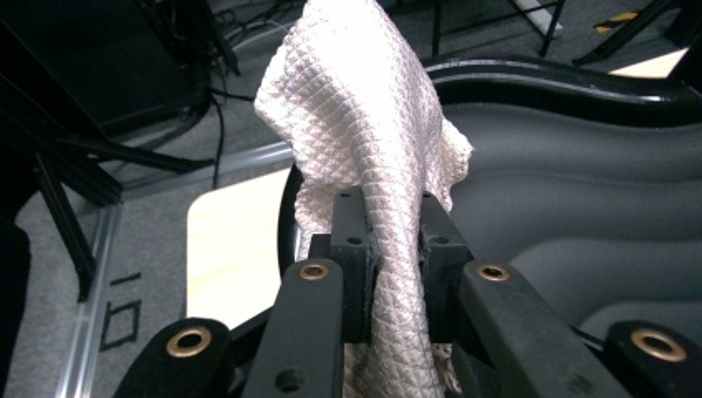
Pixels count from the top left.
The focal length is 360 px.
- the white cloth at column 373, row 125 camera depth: 94mm
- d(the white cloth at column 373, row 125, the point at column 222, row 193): 341mm
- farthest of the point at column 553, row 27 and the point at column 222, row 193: the point at column 553, row 27
